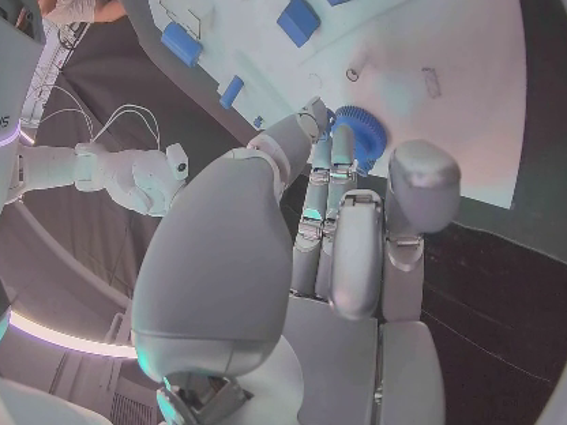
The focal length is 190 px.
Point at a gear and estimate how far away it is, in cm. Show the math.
Pixel: (359, 134)
Edges: (347, 106), (377, 158)
Apparent size = √((377 − 347)² + (158 − 106)²) = 60 px
True size ≈ 5.2 cm
Depth = focal length × true size ÷ apparent size = 190 × 5.2 ÷ 60 = 16.5 cm
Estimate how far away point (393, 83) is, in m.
0.111
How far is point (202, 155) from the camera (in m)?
1.003
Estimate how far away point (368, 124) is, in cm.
15.4
